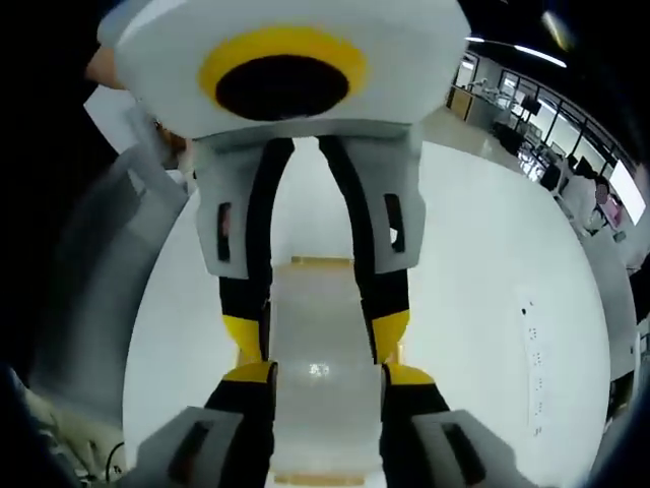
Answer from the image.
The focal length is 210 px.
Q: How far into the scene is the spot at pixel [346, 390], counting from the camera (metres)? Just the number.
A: 0.184
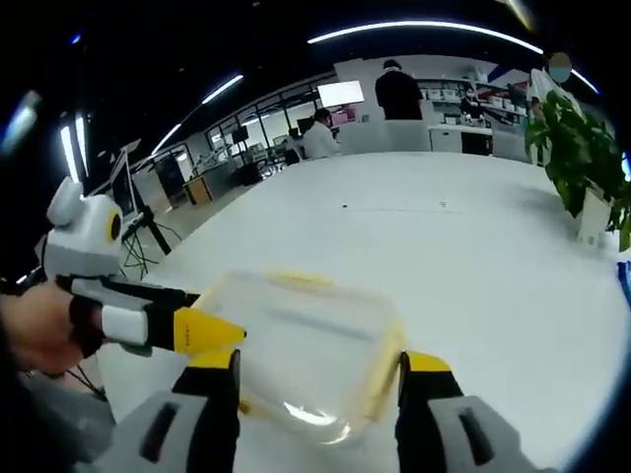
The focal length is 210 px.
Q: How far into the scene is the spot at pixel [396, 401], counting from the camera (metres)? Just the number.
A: 0.124
